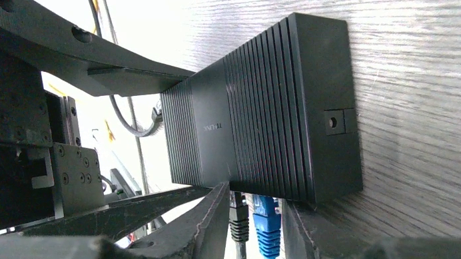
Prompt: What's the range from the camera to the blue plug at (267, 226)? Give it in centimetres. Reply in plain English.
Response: The depth is 14.1 centimetres.

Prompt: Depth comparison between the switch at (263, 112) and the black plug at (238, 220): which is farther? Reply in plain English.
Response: the black plug

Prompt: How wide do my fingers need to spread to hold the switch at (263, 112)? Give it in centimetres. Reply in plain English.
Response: Close to 6.6 centimetres.

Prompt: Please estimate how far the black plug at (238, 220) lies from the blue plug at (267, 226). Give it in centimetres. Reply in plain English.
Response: Approximately 2.8 centimetres.

